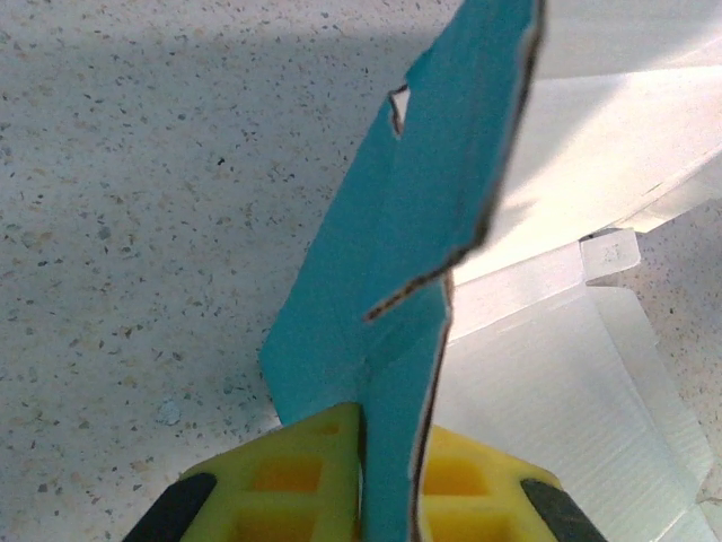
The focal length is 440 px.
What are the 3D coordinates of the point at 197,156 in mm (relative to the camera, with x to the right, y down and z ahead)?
(-71, -49, 189)

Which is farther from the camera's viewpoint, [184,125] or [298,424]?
[184,125]

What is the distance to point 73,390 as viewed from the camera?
0.146 metres

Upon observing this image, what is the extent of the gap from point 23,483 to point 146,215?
3.84 inches

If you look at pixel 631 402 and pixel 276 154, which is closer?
pixel 276 154

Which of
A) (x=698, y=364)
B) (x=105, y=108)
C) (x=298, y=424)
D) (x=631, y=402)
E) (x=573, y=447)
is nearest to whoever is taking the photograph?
(x=298, y=424)

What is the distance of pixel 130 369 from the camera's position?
0.154 m

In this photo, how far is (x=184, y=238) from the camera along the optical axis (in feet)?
0.577

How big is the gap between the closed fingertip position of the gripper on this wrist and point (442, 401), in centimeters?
11.2

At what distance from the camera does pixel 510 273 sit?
0.761ft

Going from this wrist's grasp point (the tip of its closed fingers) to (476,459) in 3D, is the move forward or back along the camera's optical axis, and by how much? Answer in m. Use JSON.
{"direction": "back", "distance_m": 0.025}

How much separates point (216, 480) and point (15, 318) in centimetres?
12.7

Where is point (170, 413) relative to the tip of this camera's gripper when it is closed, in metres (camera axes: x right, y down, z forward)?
(-0.069, 0.016, 0.061)

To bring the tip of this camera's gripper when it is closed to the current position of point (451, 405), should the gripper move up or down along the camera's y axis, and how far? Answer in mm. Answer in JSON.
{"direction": "down", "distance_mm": 27}

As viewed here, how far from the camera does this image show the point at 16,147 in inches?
6.39

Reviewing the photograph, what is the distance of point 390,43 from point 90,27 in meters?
0.156

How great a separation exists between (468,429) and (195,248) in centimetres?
14.2

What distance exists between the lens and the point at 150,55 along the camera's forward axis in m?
0.196

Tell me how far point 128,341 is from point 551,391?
19.6cm

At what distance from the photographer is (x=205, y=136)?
0.636 ft

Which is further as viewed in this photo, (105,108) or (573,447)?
(573,447)

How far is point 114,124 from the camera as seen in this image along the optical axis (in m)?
0.179

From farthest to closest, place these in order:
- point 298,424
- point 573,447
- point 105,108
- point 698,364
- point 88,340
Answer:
point 698,364
point 573,447
point 105,108
point 88,340
point 298,424

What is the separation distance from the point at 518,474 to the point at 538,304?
190 mm

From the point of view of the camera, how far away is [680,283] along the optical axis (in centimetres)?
29.7

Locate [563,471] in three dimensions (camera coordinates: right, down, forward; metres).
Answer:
(0.099, 0.098, 0.212)

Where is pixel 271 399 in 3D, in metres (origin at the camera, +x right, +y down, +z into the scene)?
(-0.035, 0.050, 0.169)
